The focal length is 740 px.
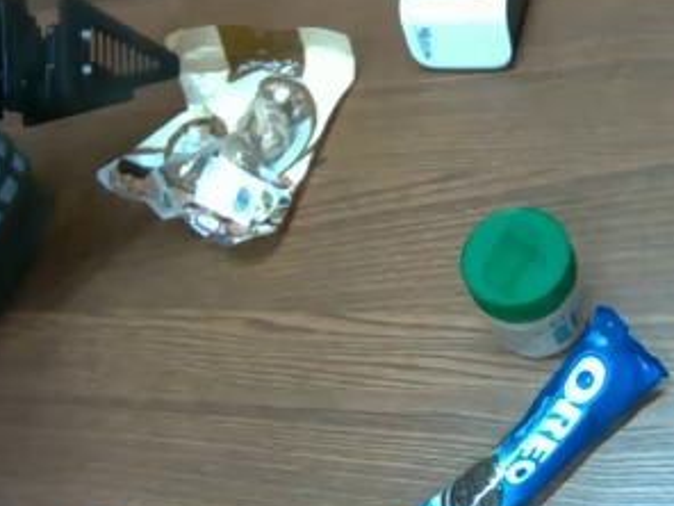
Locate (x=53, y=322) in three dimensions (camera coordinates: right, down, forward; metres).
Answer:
(-0.229, 0.059, 0.667)

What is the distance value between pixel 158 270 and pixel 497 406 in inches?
12.53

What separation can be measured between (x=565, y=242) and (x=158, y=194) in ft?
1.152

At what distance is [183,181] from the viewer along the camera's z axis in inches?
24.54

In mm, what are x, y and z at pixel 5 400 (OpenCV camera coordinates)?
(-259, 119, 646)

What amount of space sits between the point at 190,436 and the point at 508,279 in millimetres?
272

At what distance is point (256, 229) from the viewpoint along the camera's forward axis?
60.0 centimetres

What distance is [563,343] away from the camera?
1.467 ft

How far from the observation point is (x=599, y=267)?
1.567 ft

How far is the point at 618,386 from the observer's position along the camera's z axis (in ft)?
1.319

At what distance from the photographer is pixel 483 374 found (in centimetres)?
47.8

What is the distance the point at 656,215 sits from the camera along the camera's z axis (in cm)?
47.8

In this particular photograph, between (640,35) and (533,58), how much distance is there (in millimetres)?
87

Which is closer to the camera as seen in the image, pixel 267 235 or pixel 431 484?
pixel 431 484

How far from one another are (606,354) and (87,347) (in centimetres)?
41.9

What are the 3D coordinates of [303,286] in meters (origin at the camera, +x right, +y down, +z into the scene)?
(-0.022, 0.025, 0.576)

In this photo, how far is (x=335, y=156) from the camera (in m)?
0.628

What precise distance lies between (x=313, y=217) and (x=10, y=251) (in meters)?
0.274

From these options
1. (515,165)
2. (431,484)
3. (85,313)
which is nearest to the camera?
(431,484)

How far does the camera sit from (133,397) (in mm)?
592

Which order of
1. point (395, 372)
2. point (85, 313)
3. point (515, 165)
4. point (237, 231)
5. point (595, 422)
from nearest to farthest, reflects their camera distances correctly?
point (595, 422)
point (395, 372)
point (515, 165)
point (237, 231)
point (85, 313)

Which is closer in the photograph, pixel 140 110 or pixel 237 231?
pixel 237 231

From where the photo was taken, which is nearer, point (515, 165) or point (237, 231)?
point (515, 165)
